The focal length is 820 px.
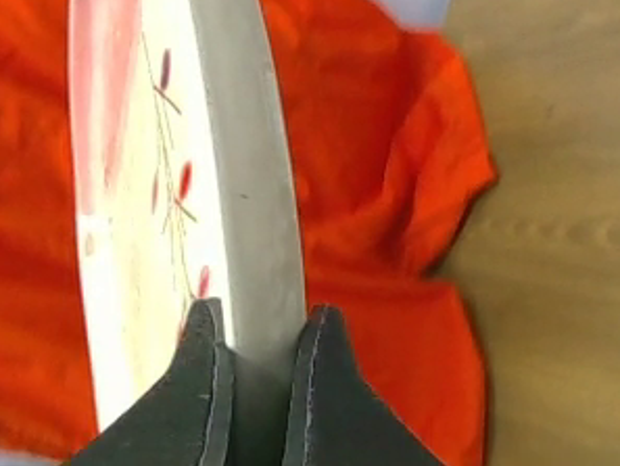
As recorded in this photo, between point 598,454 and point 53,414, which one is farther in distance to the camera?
point 598,454

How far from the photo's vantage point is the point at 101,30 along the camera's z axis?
255mm

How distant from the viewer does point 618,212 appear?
1.746 ft

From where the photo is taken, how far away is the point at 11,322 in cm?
45.5

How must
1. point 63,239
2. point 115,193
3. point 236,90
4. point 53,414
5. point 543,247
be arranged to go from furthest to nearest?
point 543,247, point 63,239, point 53,414, point 115,193, point 236,90

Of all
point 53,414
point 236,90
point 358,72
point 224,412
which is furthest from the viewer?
point 358,72

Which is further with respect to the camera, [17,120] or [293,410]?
[17,120]

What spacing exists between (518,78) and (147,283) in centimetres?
48.4

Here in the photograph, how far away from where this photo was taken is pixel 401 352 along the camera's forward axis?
0.602 m

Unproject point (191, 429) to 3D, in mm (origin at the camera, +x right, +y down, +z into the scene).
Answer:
(-13, 22, 90)

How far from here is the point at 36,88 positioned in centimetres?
50.0

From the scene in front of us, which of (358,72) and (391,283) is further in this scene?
(358,72)

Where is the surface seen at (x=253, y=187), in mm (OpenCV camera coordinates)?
(-8, -7, 117)

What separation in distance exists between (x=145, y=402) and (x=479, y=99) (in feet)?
2.053

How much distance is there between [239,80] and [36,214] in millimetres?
396

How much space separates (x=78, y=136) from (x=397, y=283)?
0.344m

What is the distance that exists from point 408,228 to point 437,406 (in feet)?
0.481

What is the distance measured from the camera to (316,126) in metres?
0.617

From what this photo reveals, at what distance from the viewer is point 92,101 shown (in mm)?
276

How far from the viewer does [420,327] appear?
0.605 metres

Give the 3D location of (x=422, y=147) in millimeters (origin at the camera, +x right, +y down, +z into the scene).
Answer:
(95, -72, 692)

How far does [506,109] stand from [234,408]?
59.6cm

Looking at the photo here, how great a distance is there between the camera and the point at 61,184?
1.629 ft
